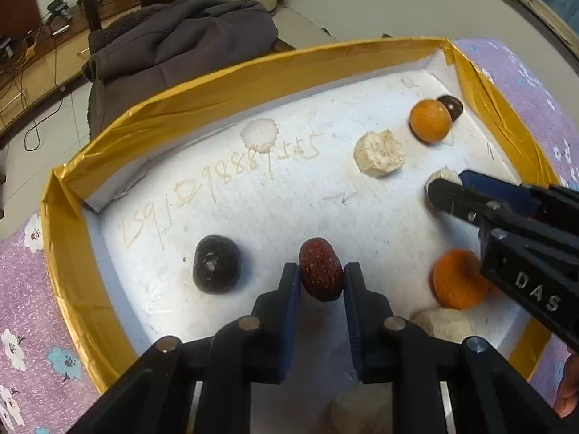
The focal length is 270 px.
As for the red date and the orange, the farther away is the orange.
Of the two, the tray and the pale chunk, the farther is the pale chunk.
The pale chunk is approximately 3.0 centimeters in width.
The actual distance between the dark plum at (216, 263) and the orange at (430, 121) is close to 15.9 centimeters.
